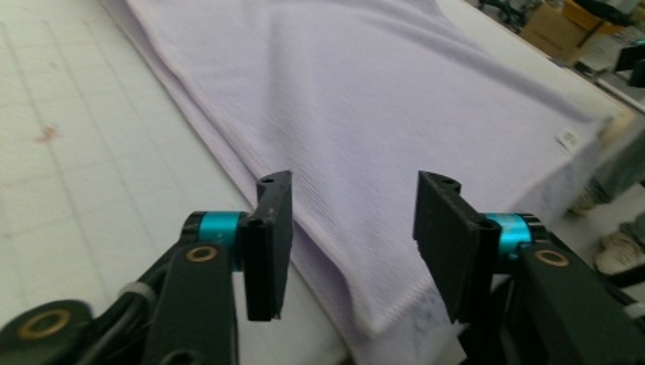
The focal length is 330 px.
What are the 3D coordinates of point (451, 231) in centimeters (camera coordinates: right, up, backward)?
(3.1, -1.2, -8.1)

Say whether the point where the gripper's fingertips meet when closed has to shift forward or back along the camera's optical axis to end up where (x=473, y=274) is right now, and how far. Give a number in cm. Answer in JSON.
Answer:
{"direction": "back", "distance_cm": 4.2}

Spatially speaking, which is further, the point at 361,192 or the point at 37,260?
the point at 361,192

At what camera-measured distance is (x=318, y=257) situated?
148mm

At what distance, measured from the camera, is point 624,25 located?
87.33 inches

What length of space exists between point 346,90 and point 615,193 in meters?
1.608

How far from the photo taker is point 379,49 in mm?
310

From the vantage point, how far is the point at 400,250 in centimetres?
16.1

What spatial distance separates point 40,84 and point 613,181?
1.745 meters

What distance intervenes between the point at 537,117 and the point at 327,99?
0.746 feet

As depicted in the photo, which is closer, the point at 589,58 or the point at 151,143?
the point at 151,143

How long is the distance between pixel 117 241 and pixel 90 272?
1.4 cm

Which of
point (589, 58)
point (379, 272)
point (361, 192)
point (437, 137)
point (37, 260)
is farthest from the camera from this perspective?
point (589, 58)

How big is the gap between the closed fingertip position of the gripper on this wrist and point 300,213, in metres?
0.048

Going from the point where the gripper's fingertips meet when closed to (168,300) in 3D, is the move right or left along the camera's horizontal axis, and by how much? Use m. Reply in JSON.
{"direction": "left", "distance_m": 0.035}

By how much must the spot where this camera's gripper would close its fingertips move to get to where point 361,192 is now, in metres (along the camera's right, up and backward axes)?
(0.011, 0.002, -0.067)

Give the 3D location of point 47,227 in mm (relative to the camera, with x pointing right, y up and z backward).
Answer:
(-102, -17, -121)

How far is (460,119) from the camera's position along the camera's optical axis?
0.271m

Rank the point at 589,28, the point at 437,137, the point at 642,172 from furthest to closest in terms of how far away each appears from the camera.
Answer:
1. the point at 589,28
2. the point at 642,172
3. the point at 437,137

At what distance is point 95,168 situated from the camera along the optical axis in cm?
14.3

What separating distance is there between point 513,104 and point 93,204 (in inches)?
13.85

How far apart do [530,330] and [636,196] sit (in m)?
2.243

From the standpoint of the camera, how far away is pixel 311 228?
0.496 feet

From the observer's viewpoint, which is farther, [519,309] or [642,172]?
[642,172]

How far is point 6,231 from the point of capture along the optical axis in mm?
116

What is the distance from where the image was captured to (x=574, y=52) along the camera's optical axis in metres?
2.241

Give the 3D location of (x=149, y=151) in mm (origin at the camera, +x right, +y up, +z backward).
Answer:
(-83, 15, -157)
